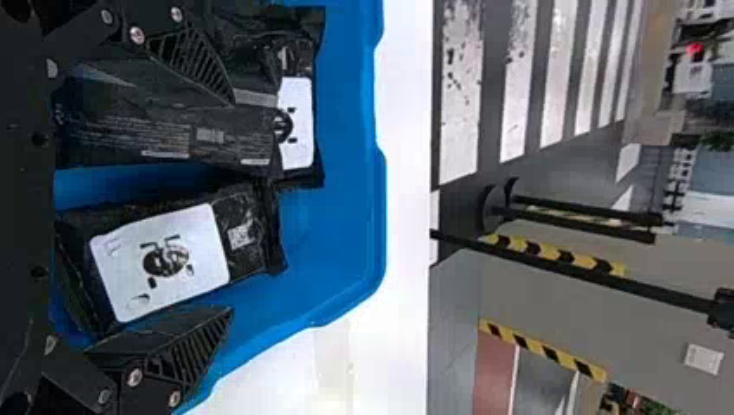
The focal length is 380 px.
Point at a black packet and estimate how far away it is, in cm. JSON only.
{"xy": [115, 289], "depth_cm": 20.8}
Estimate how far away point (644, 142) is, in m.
5.64
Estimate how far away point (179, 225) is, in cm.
22.4
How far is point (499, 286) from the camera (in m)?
2.50
